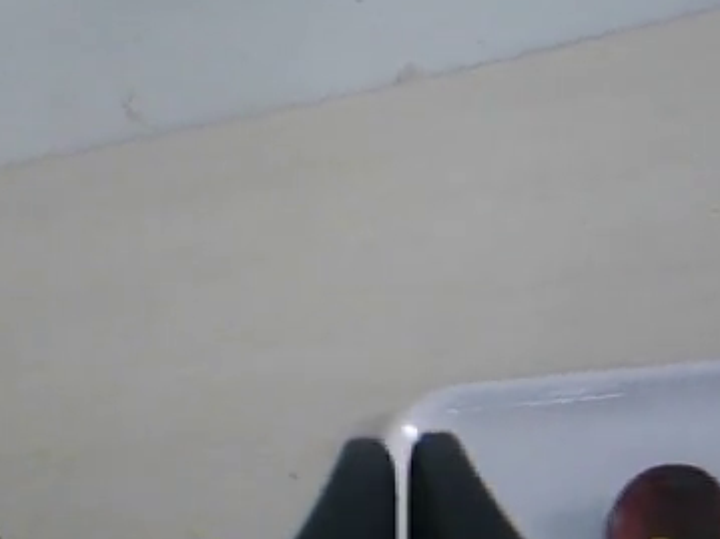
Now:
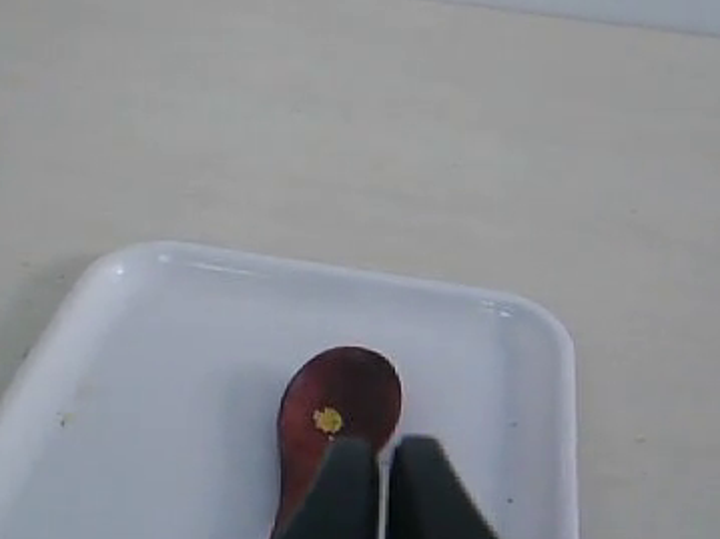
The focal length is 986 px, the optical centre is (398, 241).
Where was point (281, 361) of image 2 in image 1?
[597, 495]
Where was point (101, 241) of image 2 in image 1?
[387, 402]
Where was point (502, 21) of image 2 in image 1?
out of view
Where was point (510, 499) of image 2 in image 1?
out of view
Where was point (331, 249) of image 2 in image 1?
[611, 351]
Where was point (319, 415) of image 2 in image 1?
out of view
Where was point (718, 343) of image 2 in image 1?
out of view
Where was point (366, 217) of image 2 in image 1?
[637, 305]
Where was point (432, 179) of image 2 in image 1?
[695, 242]
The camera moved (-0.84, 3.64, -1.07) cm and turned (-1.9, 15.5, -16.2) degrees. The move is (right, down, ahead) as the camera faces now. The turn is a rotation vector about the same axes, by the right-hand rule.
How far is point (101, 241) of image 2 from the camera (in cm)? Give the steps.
In image 1: (387, 402)
Lens distortion: small
Corrected for the turn = (387, 402) rotated by (1.9, -15.5, 16.2) degrees = (74, 327)
Shift in y = 327 - 241 = 86 px
Pixels from centre = 327 - 241 = 86 px
Depth = (focal length * move down - pixels from centre * move ahead) / shift = (986 * 3.64 - 86 * (-1.07)) / 86 = (3589.04 - (-92.02)) / 86 = 3681.06 / 86 = 42.8 cm
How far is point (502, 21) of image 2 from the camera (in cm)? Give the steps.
In image 1: out of view, so can't triangulate
Depth by eye ~ 65.5 cm
